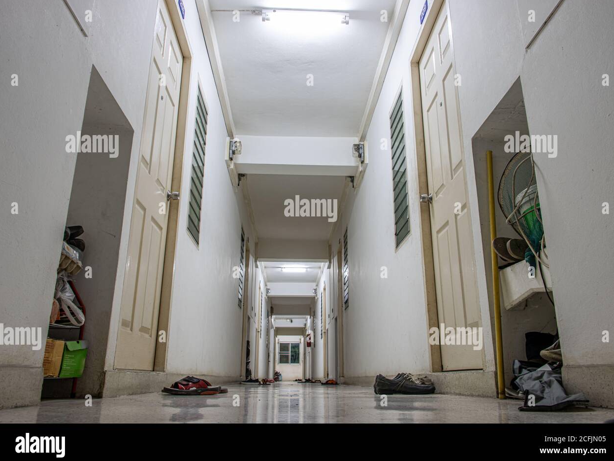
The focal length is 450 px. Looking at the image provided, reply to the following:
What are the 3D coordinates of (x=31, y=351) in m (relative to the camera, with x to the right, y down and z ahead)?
(-1.00, 0.44, 1.62)

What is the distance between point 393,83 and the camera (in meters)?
4.59

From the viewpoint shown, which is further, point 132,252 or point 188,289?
point 188,289

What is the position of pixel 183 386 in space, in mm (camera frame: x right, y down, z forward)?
(-782, 986, 2822)

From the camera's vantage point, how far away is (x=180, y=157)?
371 centimetres

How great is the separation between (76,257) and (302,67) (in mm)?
3564

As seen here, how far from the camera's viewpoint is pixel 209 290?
15.9ft

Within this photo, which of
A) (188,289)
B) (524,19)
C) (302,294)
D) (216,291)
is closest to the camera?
(524,19)

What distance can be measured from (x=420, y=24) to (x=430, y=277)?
6.76 ft

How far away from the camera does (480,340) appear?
2.51 meters

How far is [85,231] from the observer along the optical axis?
96.9 inches

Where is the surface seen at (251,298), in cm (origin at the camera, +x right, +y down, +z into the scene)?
(-122, 148, 978)

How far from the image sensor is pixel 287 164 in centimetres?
615

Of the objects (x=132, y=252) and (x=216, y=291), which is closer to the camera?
(x=132, y=252)

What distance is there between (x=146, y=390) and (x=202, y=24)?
3.29 meters

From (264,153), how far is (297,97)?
1.01 meters

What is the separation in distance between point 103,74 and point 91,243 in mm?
902

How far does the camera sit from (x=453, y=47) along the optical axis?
294cm

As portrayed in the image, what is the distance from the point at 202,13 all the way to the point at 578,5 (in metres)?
3.35

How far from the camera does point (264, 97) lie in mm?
5509

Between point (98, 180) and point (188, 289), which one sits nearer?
point (98, 180)

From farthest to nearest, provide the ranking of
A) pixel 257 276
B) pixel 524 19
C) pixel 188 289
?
pixel 257 276, pixel 188 289, pixel 524 19

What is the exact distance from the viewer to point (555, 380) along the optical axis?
1718 millimetres
